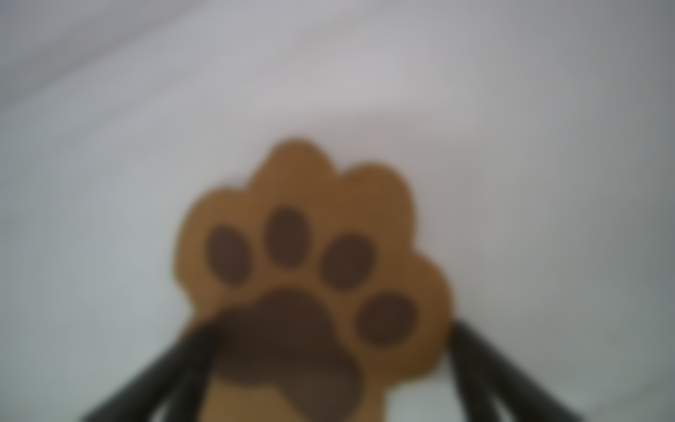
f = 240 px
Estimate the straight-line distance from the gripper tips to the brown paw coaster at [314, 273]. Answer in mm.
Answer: 23 millimeters
